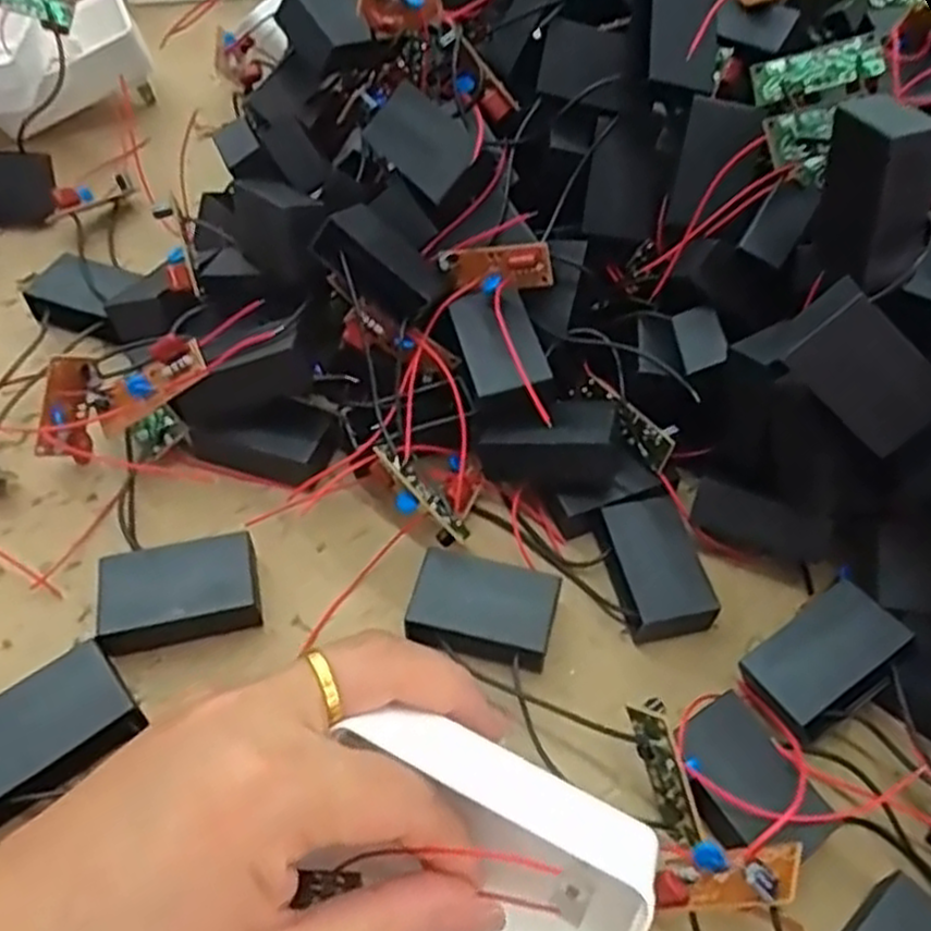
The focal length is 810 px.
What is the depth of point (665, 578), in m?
0.28
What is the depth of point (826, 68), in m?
0.29
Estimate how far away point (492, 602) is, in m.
0.27
